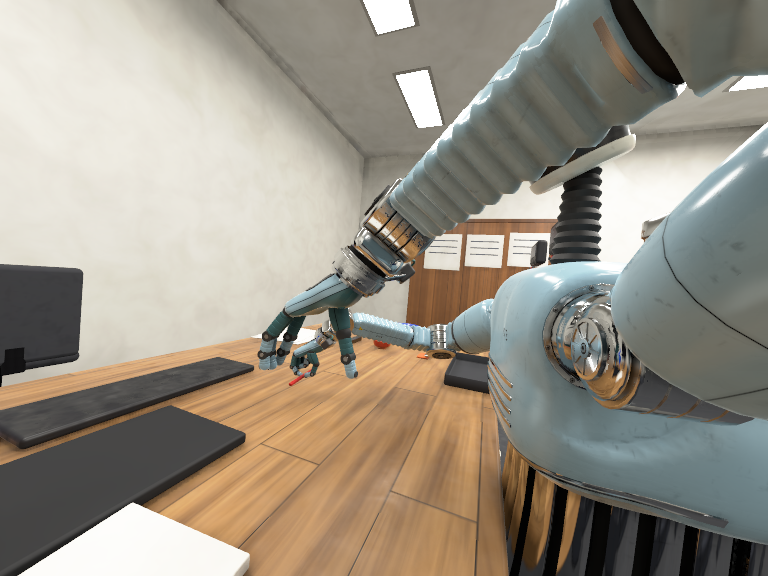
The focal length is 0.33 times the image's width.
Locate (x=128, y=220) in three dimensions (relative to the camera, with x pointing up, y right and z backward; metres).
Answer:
(0.602, -2.279, -2.473)

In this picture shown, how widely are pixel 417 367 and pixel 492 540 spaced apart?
78.3cm

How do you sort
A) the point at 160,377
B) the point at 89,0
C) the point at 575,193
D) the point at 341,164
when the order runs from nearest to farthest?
the point at 575,193, the point at 160,377, the point at 89,0, the point at 341,164

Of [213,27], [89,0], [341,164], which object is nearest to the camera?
[89,0]

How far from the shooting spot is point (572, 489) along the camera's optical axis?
34.2cm

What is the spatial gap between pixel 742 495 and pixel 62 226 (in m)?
3.398

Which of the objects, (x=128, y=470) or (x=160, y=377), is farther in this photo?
(x=160, y=377)

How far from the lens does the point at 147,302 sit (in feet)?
8.751

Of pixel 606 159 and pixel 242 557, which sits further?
pixel 606 159

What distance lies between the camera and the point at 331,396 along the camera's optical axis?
0.815 metres

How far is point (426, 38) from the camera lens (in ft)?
10.770

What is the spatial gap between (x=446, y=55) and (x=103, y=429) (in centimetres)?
456.6

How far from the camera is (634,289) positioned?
174 millimetres

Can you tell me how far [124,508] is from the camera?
1.216 ft

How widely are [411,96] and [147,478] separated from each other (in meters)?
5.097

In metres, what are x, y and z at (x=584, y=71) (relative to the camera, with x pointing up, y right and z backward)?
(0.086, 0.079, -0.110)

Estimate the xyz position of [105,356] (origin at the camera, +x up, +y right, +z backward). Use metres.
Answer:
(-0.594, -2.416, -2.405)

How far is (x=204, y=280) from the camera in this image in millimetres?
3183

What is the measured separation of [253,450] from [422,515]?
33.6 centimetres

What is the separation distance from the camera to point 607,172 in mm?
4970

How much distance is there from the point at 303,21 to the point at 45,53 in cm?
238.6

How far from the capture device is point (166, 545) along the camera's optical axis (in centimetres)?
32.7

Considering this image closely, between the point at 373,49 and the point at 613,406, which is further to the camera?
the point at 373,49
